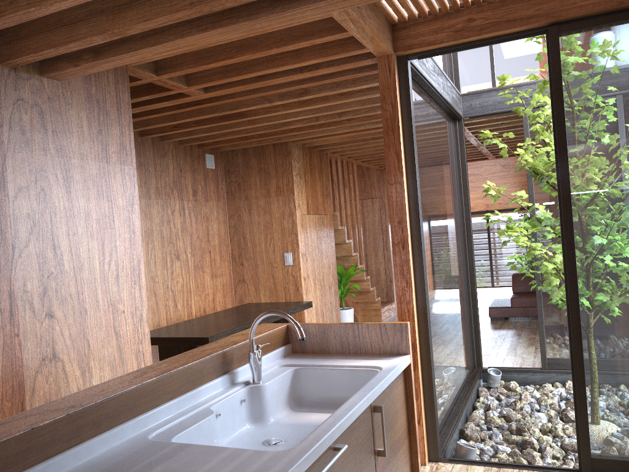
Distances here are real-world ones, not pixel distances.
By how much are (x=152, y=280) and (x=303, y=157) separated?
2077 millimetres

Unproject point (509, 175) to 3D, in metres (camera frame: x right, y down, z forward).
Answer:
(3.37, -1.15, 9.87)

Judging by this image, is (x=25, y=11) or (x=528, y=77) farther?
(x=528, y=77)

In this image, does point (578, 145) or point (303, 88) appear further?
point (303, 88)

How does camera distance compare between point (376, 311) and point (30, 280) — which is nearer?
point (30, 280)

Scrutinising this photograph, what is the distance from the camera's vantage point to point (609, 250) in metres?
2.67

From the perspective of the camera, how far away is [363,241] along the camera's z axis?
8835 millimetres

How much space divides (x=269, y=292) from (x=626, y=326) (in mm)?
3695

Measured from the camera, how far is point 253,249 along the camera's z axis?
579 cm

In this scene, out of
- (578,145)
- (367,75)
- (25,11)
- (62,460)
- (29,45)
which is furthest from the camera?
(367,75)

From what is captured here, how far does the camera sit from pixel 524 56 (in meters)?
4.72

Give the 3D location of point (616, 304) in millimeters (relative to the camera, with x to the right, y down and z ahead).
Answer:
(1436, 320, 2669)

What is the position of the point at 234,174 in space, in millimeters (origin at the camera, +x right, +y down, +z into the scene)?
(-956, -696, 5846)

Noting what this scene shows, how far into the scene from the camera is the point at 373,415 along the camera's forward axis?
186cm

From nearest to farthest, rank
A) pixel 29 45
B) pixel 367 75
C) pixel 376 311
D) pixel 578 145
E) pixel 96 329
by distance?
pixel 29 45
pixel 96 329
pixel 578 145
pixel 367 75
pixel 376 311

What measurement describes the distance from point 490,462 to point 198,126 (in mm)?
3260

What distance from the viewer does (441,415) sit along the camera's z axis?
3.53 meters

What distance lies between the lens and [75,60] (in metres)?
2.26

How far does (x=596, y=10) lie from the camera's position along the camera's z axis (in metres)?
2.62

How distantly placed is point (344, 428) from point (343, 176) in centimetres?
756

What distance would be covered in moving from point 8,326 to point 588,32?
2917 mm

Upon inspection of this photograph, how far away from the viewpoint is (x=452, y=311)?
4154mm

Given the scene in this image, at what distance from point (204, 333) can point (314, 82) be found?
184 centimetres
